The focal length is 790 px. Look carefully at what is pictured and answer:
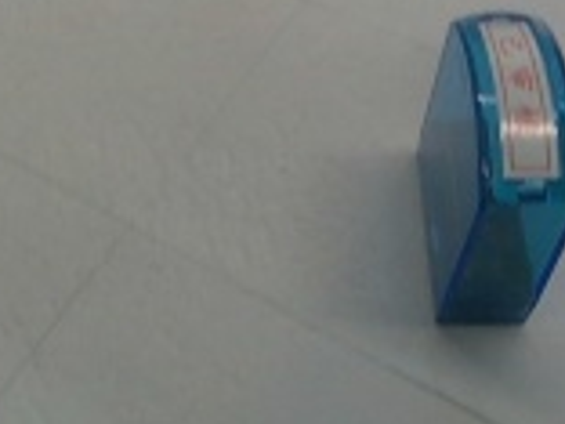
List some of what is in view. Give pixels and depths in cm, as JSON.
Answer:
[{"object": "stamp", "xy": [505, 168], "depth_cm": 14.5}]

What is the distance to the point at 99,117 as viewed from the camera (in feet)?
0.725

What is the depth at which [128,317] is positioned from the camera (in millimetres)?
190

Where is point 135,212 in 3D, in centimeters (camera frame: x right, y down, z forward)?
(-3.8, 0.0, 20.5)

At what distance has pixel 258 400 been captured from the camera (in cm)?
18.0

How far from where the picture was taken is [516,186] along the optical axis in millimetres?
144

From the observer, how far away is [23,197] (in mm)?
209

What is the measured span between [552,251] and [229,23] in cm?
12.4

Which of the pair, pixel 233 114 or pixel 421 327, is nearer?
pixel 421 327

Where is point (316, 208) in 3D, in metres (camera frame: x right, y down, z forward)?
(0.009, -0.001, 0.204)

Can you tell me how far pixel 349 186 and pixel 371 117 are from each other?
0.076ft

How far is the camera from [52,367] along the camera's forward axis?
185 millimetres

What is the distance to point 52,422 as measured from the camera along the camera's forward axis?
0.178 meters

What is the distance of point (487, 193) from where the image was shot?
146 mm

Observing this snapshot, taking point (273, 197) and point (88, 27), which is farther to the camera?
point (88, 27)

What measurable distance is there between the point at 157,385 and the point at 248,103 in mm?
83

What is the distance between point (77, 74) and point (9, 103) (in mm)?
22
